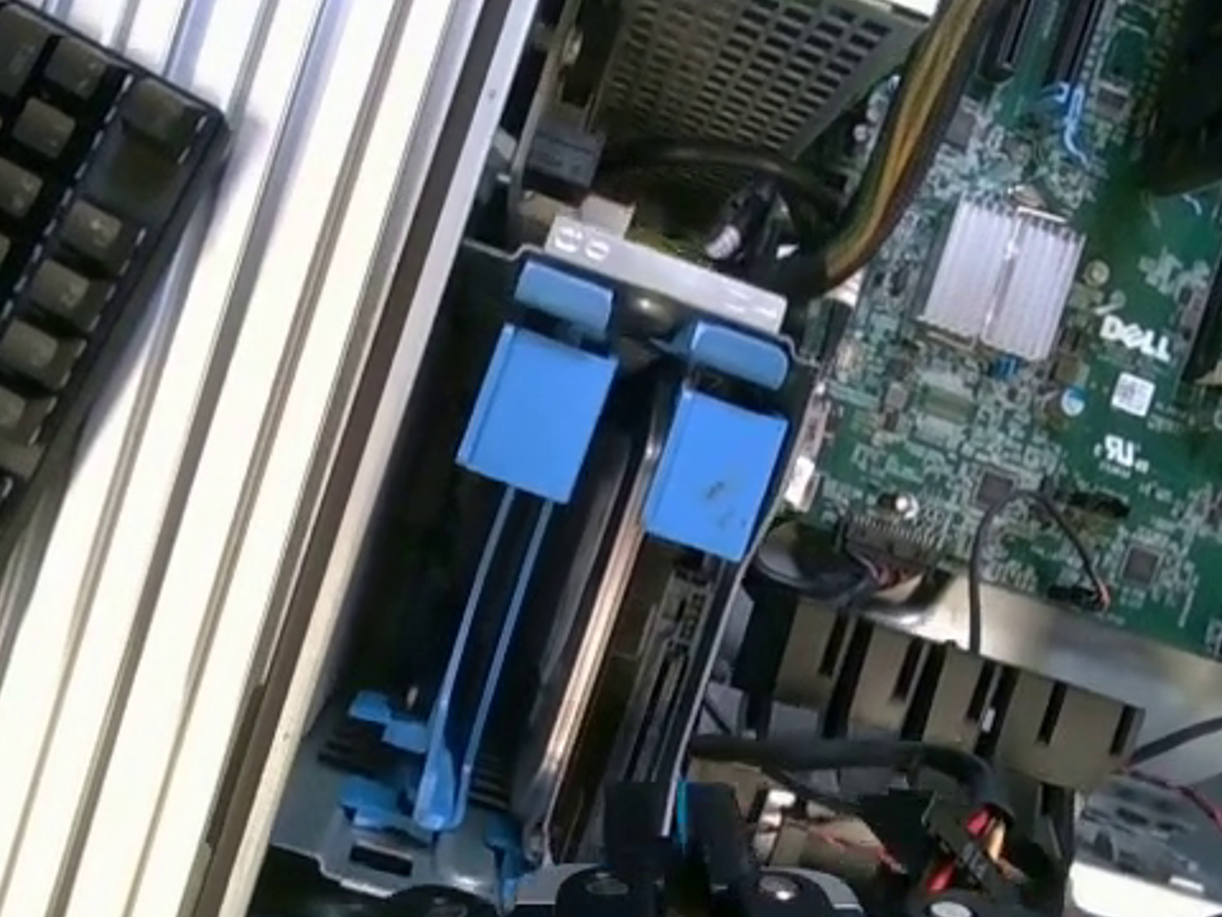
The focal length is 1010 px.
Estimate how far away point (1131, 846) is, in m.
0.301
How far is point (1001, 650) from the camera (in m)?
0.347
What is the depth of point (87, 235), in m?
0.285
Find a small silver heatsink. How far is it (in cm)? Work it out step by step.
Position in the image: (1006, 268)
Opposite edges: (983, 341), (1024, 210)
Span in pixels = √((1024 − 983)² + (341 − 210)²) = 137 px
Real span ≈ 4.5 cm
Depth = focal length × real span / span in pixels = 1010 × 4.5 / 137 = 33.2 cm
